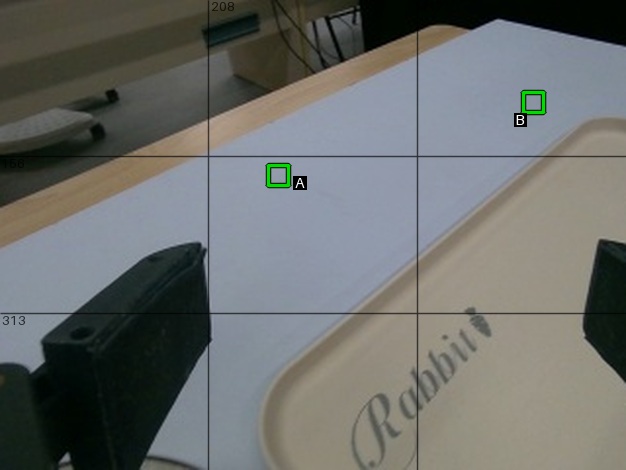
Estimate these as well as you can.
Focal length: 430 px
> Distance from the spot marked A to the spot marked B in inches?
10.1
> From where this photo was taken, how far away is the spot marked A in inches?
13.8
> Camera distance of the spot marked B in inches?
15.5
